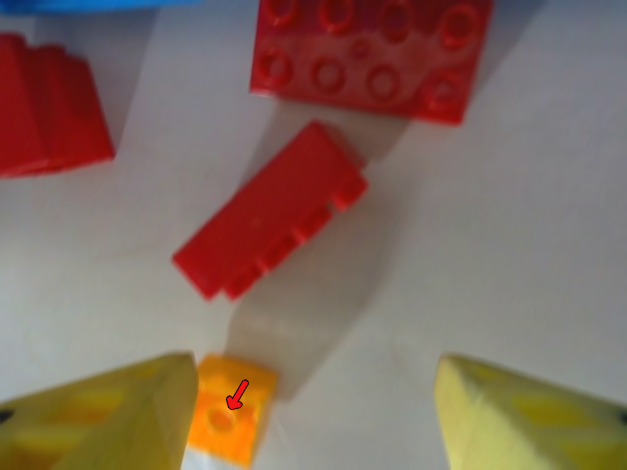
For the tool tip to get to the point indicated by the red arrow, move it 32 millimeters to the left, 51 millimeters down and 32 millimeters forward.
